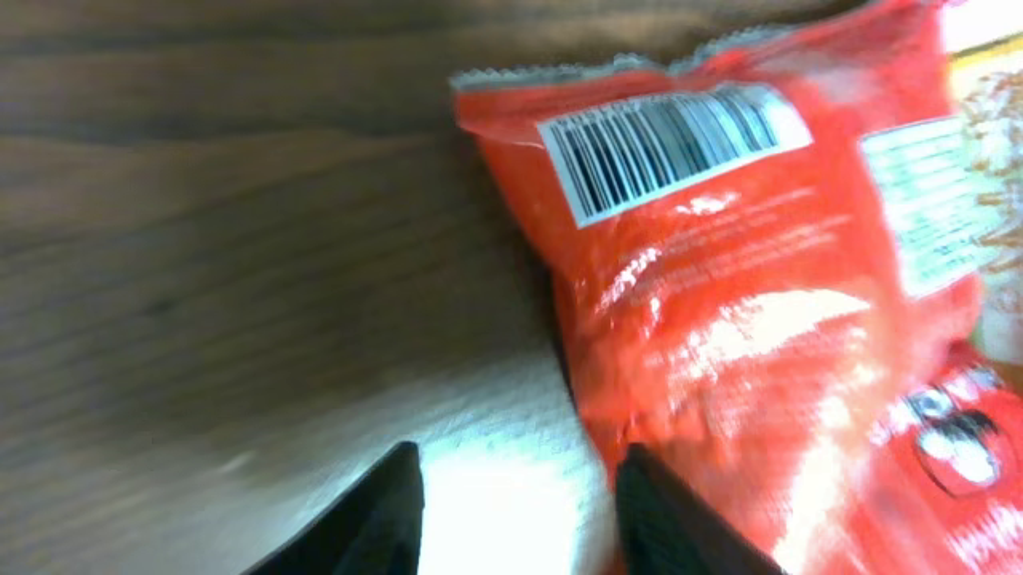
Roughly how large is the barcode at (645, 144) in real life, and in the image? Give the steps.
Physical size ~ 4.2 cm
Edge pixels: (558, 176), (780, 95)
Size in pixels = sqrt((780 - 558)**2 + (176 - 95)**2) = 236 px
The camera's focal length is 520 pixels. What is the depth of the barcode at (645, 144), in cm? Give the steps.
Depth = focal length * physical size / size in pixels = 520 * 4.2 / 236 = 9.3 cm
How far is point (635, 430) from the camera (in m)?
0.095
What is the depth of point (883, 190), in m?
0.088
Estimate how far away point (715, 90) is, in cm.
9.4
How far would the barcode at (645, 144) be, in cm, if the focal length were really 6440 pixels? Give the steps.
Depth = focal length * physical size / size in pixels = 6440 * 4.2 / 236 = 114.6 cm
